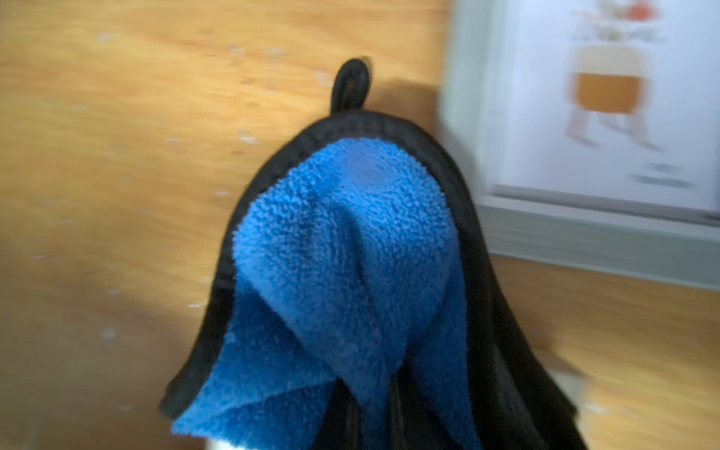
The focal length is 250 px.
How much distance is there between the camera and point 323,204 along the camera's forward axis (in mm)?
84

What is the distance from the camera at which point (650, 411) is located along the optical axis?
107 mm

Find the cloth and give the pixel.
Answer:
(343,254)

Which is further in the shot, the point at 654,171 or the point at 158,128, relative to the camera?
the point at 158,128

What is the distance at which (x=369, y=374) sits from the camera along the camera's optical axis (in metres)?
0.071

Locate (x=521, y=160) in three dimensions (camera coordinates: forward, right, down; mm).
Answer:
(110, 70, -26)

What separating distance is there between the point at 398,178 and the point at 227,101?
0.368 ft

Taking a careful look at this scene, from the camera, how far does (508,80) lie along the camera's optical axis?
113mm

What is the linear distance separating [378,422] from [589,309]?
10.8 cm

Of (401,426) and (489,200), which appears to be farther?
(489,200)

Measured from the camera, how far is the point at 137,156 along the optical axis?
5.64 inches

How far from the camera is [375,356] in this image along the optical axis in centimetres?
7.3

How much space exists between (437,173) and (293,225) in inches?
2.02

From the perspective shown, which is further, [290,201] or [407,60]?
[407,60]

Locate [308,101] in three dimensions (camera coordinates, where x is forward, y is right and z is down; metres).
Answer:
(0.133, -0.027, -0.060)

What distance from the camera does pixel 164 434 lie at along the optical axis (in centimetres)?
13.0

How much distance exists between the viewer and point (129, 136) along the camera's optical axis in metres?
0.145

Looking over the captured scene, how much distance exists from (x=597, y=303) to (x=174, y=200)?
21.4cm
